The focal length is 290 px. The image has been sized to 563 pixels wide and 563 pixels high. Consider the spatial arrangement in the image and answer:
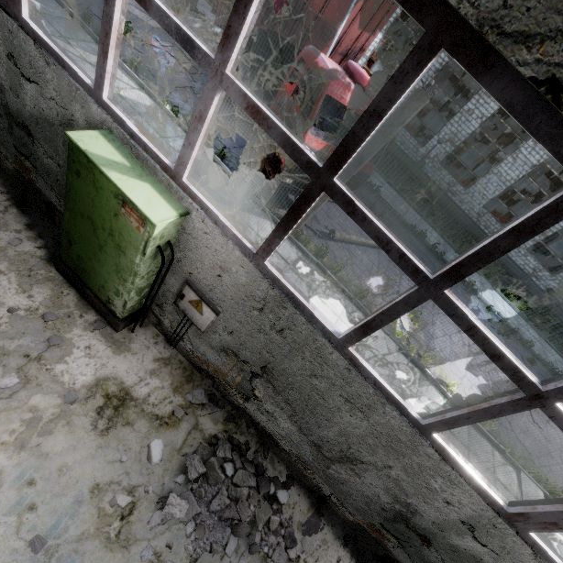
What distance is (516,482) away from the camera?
8.18 metres

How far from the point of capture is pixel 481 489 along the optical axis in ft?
10.4

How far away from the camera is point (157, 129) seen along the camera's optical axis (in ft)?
27.4

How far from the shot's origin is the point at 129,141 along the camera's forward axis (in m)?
3.38

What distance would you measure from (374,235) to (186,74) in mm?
12318

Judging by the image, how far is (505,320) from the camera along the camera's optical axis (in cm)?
1482

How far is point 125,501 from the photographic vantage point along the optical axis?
11.8 feet

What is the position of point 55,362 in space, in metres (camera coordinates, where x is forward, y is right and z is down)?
(4.00, -3.06, 1.10)

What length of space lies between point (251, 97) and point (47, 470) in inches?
179

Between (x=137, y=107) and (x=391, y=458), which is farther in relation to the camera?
(x=137, y=107)

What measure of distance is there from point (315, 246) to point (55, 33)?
368 inches

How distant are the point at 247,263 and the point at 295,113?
6.07 metres

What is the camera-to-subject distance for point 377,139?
7048 mm

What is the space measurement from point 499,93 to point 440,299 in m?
1.48

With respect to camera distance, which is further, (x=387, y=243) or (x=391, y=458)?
(x=391, y=458)

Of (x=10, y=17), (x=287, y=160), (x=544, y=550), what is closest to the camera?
(x=544, y=550)

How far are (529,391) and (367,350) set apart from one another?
551 centimetres

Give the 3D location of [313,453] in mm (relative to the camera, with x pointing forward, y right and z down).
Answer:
(4372, 479, 2584)

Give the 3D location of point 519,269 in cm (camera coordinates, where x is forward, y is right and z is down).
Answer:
(1932, 1584, -82)

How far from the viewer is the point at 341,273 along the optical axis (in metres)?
9.35

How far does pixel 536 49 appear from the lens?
1597mm

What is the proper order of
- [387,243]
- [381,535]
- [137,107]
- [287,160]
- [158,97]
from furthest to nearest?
[158,97] → [137,107] → [287,160] → [381,535] → [387,243]

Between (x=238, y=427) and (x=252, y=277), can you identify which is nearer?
(x=252, y=277)
